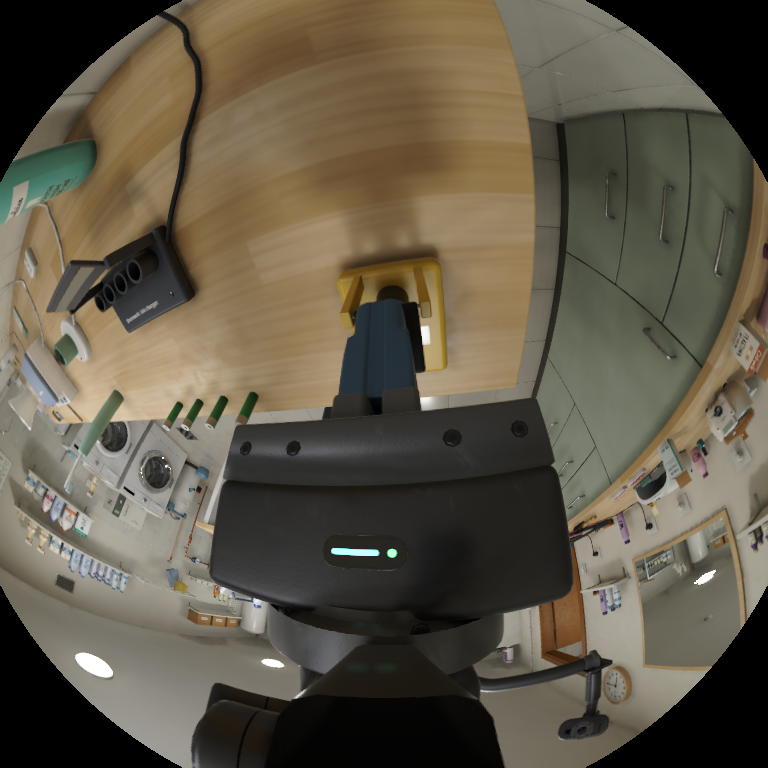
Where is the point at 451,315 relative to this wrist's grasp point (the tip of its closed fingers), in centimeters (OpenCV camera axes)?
(5.9, -3.4, 9.2)

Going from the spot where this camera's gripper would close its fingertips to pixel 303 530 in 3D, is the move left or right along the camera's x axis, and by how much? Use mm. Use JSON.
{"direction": "left", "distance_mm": 20}

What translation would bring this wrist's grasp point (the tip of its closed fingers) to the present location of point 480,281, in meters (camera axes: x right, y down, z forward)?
(0.079, -0.058, 0.067)

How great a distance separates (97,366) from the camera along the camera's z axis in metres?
0.279

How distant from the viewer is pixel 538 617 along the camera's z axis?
5.544 ft

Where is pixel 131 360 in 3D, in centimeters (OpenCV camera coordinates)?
(-39.0, -3.6, 26.8)

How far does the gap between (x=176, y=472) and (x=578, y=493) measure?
11.284 ft

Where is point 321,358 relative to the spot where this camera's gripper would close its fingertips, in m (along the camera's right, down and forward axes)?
(-0.065, 0.001, 0.131)

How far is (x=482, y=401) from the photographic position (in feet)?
5.059

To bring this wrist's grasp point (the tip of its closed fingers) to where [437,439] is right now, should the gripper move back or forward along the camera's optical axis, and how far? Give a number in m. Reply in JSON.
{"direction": "back", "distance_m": 0.066}

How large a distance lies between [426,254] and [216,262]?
0.185 metres

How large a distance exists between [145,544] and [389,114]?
3.924 metres

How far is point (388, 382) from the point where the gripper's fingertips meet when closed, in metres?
0.052

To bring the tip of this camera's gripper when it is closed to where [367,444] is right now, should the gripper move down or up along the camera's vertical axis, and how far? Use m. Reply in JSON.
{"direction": "down", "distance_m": 0.042}

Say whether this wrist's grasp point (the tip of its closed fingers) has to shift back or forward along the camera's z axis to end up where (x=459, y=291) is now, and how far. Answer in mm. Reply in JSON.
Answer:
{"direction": "forward", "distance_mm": 75}

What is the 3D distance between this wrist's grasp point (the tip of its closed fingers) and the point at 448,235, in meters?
0.107

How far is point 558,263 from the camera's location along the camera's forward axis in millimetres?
900

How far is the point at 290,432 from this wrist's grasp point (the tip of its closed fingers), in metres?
0.075

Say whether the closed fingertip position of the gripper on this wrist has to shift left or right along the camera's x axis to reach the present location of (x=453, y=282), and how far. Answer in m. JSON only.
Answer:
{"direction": "right", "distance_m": 0.056}

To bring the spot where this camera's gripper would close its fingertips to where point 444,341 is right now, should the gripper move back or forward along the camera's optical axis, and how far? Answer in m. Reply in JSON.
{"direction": "forward", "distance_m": 0.089}
